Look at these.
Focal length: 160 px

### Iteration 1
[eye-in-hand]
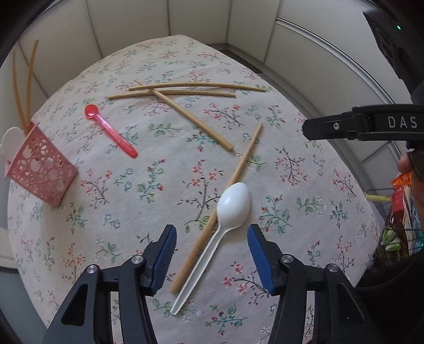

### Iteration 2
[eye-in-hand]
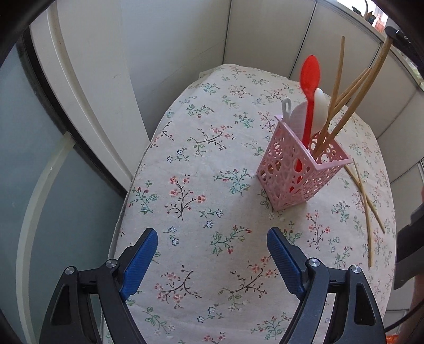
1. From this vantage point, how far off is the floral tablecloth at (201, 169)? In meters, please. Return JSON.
{"result_m": 0.228}
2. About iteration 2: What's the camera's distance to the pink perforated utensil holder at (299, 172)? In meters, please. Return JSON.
{"result_m": 0.147}
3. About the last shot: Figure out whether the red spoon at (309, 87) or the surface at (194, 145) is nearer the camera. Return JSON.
{"result": "red spoon at (309, 87)"}
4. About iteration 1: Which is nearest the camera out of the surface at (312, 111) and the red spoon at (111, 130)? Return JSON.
{"result": "red spoon at (111, 130)"}
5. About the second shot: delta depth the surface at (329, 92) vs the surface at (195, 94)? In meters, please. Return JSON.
{"result_m": 0.381}
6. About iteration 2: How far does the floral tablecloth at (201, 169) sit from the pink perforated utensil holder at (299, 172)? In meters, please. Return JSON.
{"result_m": 0.131}
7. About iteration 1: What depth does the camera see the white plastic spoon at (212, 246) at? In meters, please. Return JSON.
{"result_m": 0.160}
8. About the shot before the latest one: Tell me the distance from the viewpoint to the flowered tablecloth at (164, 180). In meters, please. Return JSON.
{"result_m": 0.181}
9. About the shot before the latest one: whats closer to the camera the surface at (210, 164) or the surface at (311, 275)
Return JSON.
{"result": "surface at (311, 275)"}
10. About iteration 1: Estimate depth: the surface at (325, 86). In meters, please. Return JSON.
{"result_m": 0.495}
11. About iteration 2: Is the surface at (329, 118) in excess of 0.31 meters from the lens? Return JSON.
{"result": false}
